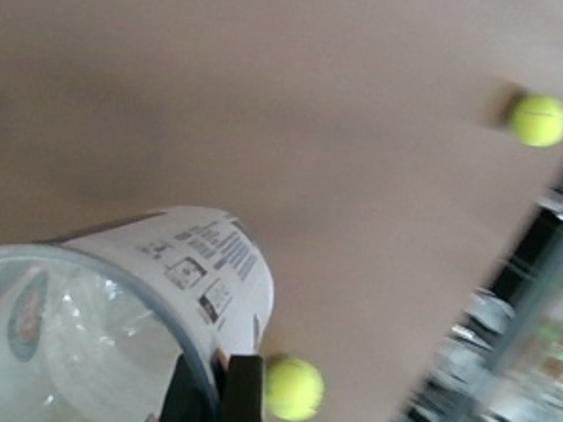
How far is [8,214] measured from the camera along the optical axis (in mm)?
446

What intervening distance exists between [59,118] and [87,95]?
0.022 meters

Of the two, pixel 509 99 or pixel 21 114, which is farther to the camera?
pixel 509 99

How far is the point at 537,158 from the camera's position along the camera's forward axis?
1.165 metres

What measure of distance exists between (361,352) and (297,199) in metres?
0.460

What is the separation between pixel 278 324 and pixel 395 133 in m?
0.246

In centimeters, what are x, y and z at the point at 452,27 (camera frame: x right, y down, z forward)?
(16.9, -18.1, 71.5)

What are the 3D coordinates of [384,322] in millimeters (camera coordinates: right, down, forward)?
(148, 159, 1076)

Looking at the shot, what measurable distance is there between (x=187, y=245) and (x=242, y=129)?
0.389 m

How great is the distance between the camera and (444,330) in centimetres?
135.3

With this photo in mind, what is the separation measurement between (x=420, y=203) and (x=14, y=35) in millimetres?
629

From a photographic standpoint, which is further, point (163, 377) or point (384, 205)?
point (384, 205)

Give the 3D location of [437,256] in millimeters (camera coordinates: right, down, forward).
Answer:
(226, 64, 1080)

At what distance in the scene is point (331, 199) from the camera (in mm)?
740

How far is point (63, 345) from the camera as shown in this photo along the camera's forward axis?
0.715 feet

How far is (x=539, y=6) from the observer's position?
2.744ft

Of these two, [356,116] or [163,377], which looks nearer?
[163,377]

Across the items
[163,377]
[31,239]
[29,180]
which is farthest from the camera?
[31,239]

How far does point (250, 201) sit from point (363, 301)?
0.382 m

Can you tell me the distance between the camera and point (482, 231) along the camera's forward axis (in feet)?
3.862

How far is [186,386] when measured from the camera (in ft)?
0.491

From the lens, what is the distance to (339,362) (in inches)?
40.53

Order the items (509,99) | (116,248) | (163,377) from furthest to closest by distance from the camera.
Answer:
(509,99)
(163,377)
(116,248)
